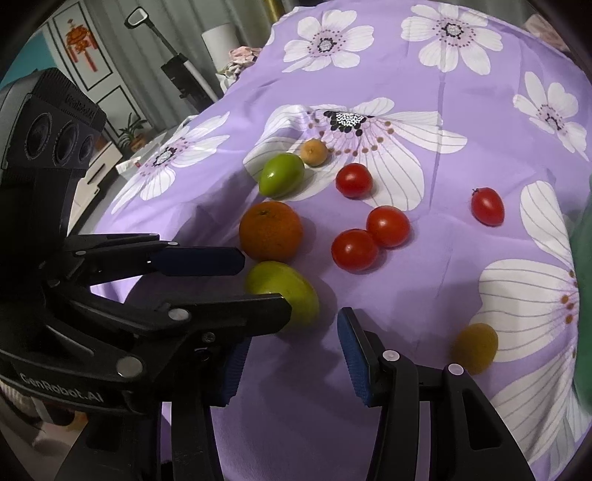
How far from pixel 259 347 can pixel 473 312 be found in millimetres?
133

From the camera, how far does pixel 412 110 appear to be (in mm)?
233

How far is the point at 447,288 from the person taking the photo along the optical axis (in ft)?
0.387

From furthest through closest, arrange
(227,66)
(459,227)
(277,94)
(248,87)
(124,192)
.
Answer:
(227,66), (248,87), (277,94), (124,192), (459,227)

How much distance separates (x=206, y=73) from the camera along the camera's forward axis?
1005mm

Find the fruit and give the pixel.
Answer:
(285, 289)

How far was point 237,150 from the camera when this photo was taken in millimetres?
263

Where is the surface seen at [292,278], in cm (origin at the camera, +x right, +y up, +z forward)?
(-0.2, -1.3, 11.8)

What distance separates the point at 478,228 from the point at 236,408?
0.206 m

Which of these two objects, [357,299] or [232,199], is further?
[232,199]

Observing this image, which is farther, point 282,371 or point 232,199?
point 232,199

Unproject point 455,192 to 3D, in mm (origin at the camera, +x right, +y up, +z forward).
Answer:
(135, 52, 153)

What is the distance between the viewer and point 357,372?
0.253ft

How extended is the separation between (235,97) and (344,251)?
1.550ft

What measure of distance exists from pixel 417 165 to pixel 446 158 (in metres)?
0.029

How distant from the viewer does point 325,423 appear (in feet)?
0.306

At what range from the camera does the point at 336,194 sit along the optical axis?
184 millimetres

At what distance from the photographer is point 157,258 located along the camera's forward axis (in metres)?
0.115
